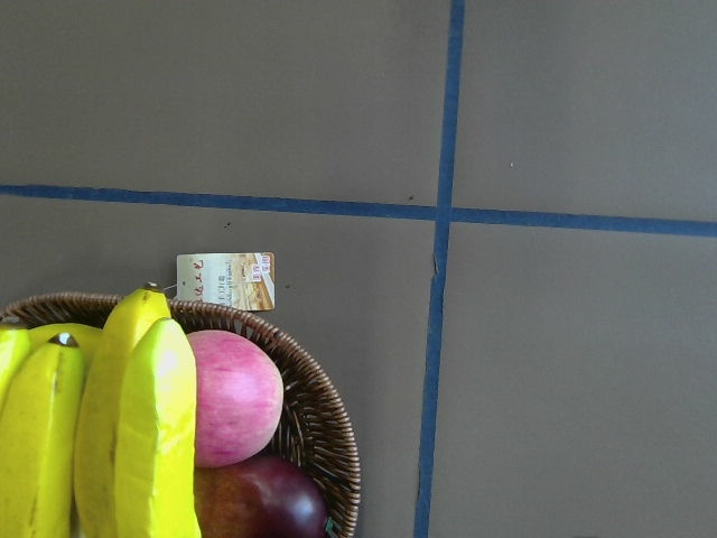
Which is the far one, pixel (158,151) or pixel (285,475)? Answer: Pixel (158,151).
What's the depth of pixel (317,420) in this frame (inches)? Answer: About 13.9 inches.
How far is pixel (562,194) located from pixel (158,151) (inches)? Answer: About 11.8 inches.
